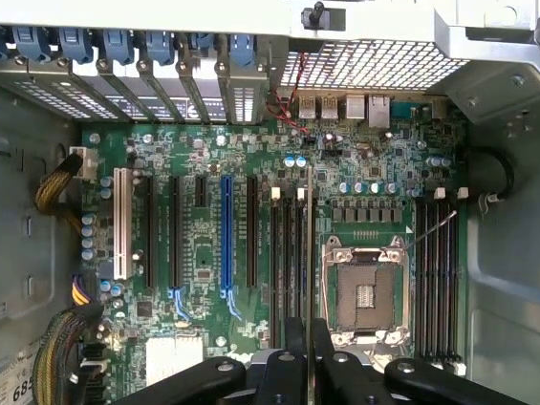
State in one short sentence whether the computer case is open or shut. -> The computer case is open, with the circuit board inside exposed.
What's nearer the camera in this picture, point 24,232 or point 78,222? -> point 24,232
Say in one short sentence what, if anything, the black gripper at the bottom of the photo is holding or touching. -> The gripper seems to be holding a thin, upright rod-like object between its jaws.
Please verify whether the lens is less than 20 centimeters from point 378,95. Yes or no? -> No.
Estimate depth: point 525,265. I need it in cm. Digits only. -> 25.7
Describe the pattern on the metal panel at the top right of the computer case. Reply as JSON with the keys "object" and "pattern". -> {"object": "metal case panel", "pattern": "grid of small ventilation holes"}
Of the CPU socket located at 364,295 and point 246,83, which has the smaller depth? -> point 246,83
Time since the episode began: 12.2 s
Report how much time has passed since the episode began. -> 12.2 s
